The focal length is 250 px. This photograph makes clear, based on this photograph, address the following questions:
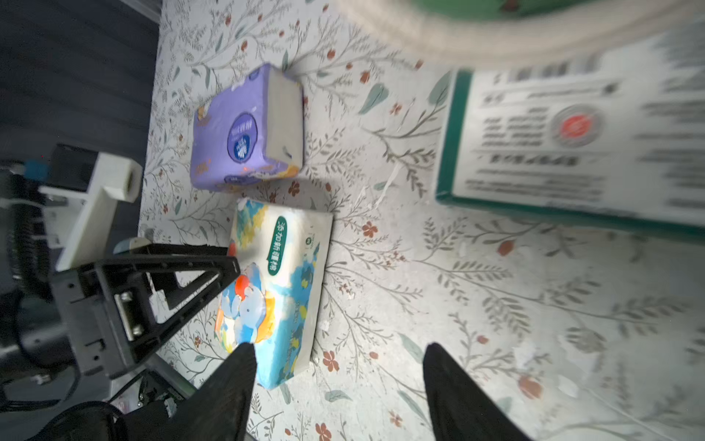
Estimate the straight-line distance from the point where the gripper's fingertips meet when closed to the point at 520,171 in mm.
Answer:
113

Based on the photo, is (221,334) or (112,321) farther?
(221,334)

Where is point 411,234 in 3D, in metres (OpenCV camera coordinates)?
(0.057, 0.014, 0.201)

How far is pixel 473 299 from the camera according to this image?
173 millimetres

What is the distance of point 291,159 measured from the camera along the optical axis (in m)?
0.253

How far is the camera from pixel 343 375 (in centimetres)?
22.5

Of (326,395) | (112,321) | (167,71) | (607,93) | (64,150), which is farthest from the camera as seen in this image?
(167,71)

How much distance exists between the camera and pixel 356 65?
24.5 cm

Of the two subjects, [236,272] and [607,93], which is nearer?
[607,93]

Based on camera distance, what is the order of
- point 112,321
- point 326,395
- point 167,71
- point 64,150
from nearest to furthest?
point 112,321 < point 64,150 < point 326,395 < point 167,71

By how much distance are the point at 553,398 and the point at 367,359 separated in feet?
0.408

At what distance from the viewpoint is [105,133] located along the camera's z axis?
0.542 meters

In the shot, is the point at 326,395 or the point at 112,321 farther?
the point at 326,395

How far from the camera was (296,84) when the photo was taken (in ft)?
0.899

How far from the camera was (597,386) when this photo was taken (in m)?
0.137

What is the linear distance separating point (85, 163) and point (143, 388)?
1.388 feet

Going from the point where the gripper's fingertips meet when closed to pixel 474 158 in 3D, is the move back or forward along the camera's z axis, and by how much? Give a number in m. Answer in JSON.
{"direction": "forward", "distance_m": 0.034}

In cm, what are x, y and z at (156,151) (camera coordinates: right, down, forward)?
(-37.5, -12.2, 50.1)

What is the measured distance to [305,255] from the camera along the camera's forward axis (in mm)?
212

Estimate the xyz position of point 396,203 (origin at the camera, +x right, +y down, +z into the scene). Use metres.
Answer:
(0.047, -0.011, 0.211)

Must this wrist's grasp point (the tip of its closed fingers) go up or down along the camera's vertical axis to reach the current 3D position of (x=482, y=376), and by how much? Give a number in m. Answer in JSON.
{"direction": "down", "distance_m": 0.050}

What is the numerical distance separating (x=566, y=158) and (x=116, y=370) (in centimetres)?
25.0

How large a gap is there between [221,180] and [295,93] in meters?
0.119

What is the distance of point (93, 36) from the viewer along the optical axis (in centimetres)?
52.2

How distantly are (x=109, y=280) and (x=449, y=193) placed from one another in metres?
0.200

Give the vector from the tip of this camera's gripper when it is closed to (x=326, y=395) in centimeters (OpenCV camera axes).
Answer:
(-1.5, 10.7, 13.8)

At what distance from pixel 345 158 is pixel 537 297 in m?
0.180
